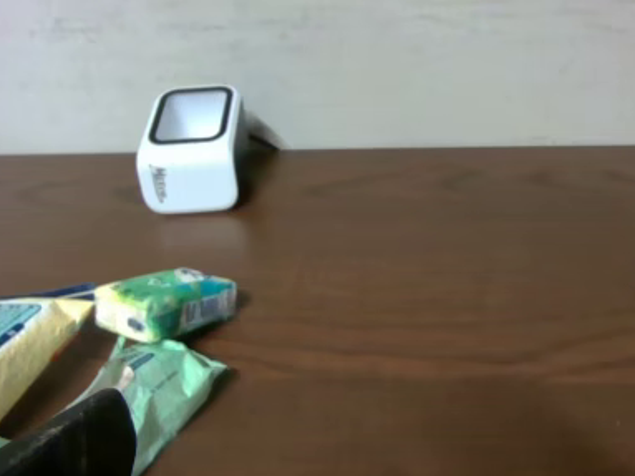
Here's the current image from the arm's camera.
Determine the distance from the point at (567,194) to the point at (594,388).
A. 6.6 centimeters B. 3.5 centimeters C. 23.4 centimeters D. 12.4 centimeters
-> C. 23.4 centimeters
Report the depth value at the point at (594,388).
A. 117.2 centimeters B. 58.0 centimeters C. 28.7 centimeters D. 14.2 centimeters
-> C. 28.7 centimeters
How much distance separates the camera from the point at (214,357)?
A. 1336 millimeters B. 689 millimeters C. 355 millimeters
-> C. 355 millimeters
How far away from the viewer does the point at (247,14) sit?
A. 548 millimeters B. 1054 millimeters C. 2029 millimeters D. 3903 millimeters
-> A. 548 millimeters
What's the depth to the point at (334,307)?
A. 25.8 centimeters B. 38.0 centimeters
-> B. 38.0 centimeters
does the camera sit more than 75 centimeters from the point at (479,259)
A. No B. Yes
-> A. No
